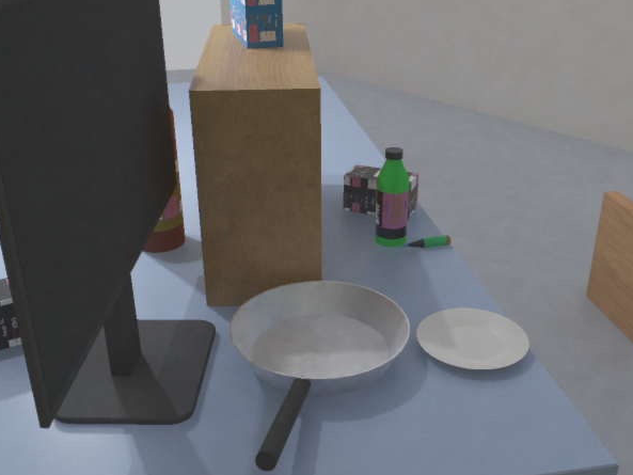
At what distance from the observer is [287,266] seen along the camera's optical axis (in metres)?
1.097

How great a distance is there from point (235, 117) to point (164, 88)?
154 mm

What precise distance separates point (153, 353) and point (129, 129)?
299 millimetres

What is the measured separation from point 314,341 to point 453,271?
1.003 feet

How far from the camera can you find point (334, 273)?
3.971 ft

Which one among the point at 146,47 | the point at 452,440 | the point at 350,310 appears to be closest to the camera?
the point at 452,440

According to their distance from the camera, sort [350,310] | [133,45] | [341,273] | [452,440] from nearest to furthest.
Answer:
1. [452,440]
2. [133,45]
3. [350,310]
4. [341,273]

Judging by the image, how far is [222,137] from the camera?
1.006 meters

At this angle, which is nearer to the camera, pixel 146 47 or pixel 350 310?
pixel 146 47

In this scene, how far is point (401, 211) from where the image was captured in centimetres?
127.1

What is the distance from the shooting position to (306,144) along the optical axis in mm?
1018

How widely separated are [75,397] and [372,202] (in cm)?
68.9

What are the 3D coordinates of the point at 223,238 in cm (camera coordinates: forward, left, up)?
(107.2, 13.3, -0.2)

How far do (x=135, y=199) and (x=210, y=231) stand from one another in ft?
0.529

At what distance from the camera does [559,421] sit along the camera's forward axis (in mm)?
877

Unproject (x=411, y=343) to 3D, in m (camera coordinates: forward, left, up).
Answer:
(1.028, -0.132, -0.146)

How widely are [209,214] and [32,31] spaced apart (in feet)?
1.526

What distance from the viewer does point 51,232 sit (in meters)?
0.659

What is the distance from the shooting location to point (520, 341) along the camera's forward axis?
1.008 metres

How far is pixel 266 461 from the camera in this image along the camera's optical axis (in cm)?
72.9

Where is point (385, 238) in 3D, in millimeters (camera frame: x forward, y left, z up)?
(1291, -120, -2)

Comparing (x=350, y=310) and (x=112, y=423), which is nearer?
(x=112, y=423)
